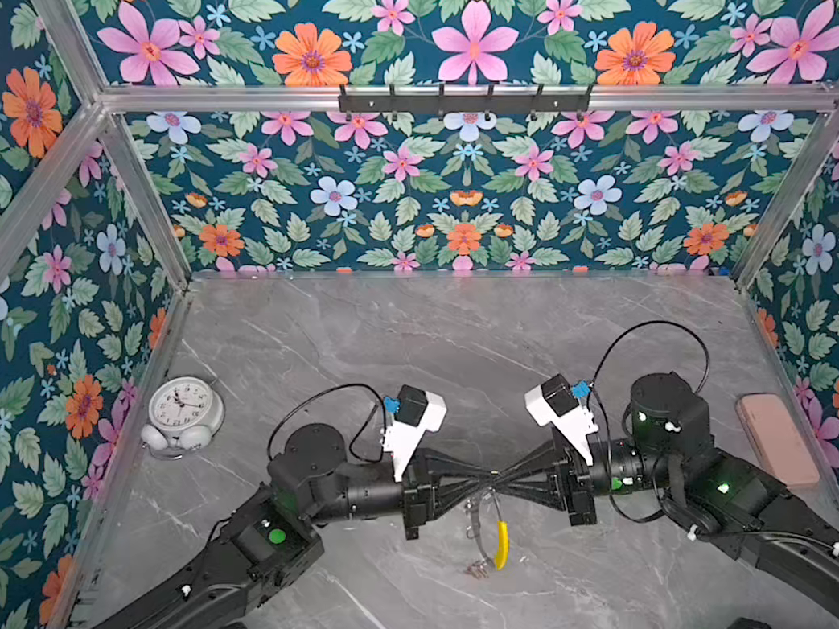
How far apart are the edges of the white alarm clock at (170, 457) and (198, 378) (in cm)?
13.7
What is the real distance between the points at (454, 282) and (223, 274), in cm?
49.6
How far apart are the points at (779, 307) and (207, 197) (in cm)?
112.9
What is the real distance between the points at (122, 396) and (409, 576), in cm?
61.4
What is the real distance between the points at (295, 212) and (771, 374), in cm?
97.1
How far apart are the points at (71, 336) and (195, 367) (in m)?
0.219
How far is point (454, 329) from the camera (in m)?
1.149
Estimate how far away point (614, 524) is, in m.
0.905
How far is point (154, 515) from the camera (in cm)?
91.8
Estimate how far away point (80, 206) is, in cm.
93.0
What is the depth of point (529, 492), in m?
0.642
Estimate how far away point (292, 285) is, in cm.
122.0
